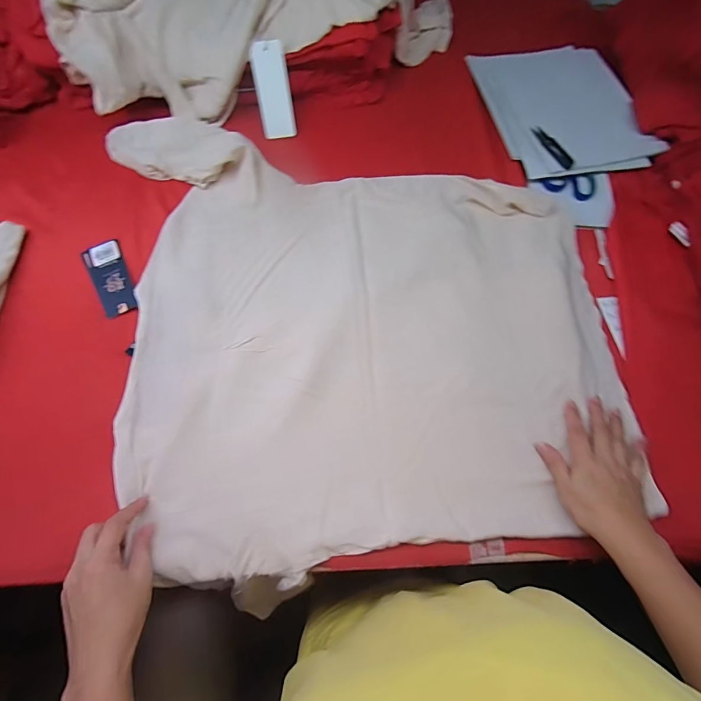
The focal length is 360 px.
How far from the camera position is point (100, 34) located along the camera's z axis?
19.05 inches

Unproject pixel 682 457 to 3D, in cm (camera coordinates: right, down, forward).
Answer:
(39.8, 12.8, 43.3)

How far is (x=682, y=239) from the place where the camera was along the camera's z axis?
1.735 ft

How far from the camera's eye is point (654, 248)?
1.713ft

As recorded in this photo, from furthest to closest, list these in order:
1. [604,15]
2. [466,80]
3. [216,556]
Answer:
1. [604,15]
2. [466,80]
3. [216,556]

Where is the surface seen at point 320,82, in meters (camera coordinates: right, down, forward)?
(-0.050, -0.451, 0.608)

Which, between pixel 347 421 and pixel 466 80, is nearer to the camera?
pixel 347 421

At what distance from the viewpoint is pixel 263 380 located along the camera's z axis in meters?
0.45

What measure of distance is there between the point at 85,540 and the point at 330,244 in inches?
17.21

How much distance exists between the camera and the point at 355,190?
0.55 meters

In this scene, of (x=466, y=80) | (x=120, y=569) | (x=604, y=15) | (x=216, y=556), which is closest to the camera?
(x=120, y=569)

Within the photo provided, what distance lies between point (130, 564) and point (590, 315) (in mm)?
616

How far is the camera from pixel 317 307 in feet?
1.59

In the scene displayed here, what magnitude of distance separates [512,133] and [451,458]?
525mm

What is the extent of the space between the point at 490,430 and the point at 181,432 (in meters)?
0.37

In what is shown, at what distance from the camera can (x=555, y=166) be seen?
1.826 feet

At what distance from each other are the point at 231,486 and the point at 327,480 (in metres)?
0.11

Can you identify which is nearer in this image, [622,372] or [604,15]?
[622,372]

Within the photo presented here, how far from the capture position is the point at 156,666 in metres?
0.48

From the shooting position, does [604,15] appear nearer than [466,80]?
No

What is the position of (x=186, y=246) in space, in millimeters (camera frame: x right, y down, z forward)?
(-225, -143, 496)

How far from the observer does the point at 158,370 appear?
17.57 inches

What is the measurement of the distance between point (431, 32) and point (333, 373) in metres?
0.65
